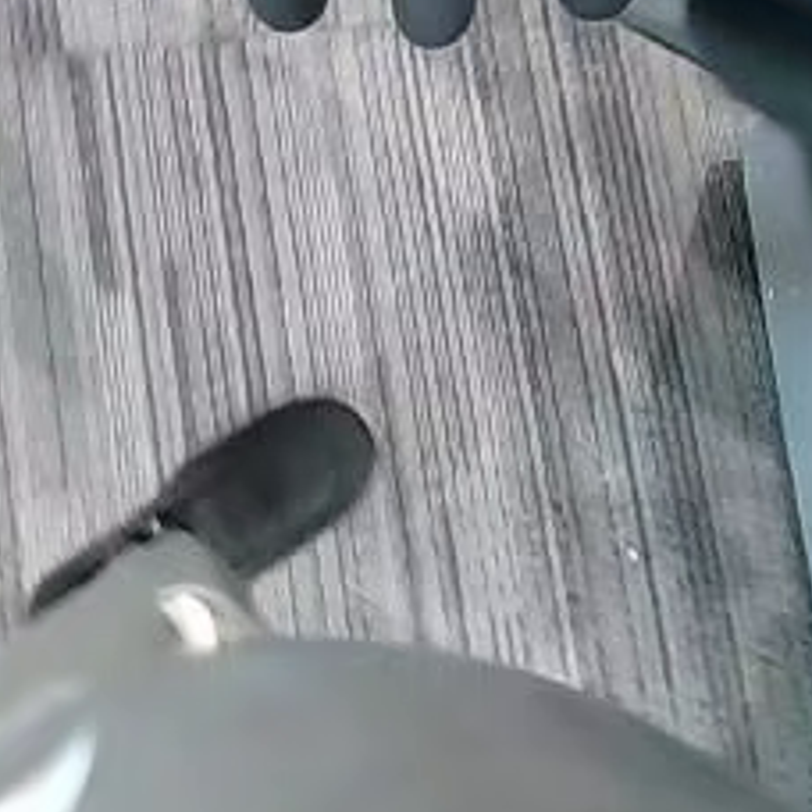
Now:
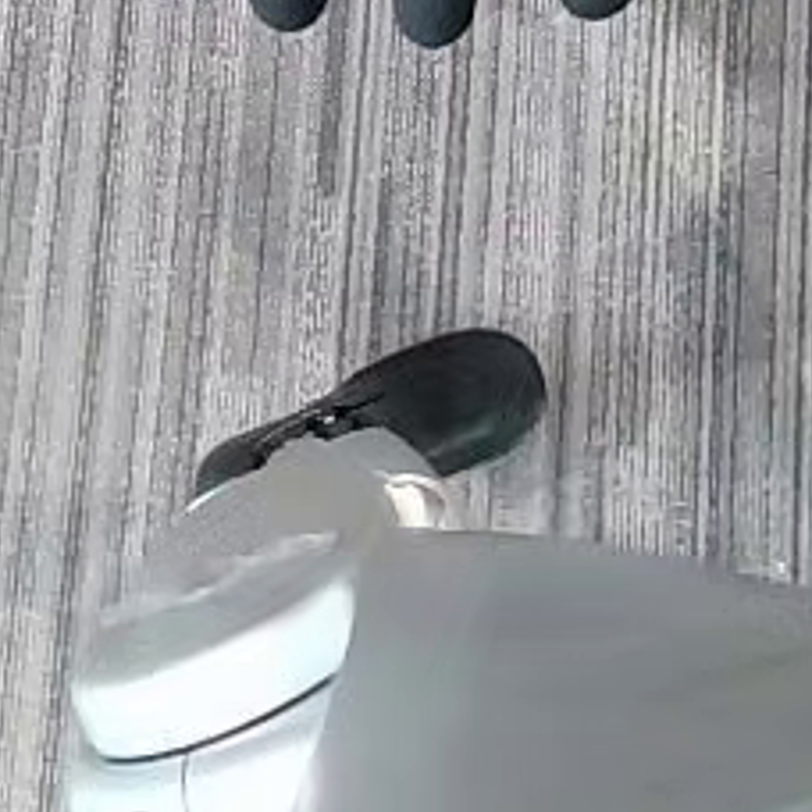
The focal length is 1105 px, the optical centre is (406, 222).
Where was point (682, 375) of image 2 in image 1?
[501, 391]
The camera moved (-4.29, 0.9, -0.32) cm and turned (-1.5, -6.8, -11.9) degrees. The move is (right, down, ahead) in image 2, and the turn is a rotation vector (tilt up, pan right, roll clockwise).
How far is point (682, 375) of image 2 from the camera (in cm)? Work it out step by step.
In image 1: (501, 391)
Lens distortion: small
Corrected for the turn = (501, 391) rotated by (1.5, 6.8, 11.9) degrees = (599, 394)
Parallax in x = 599 − 682 = -83 px
Pixels from centre = 599 − 406 = 193 px
Depth = (focal length × move right − pixels from centre × move ahead) ÷ parallax = (1105 × (-4.29) − 193 × (-0.32)) ÷ (-83) = (-4740.45 − (-61.76)) ÷ (-83) = -4678.69 ÷ (-83) = 56.4 cm
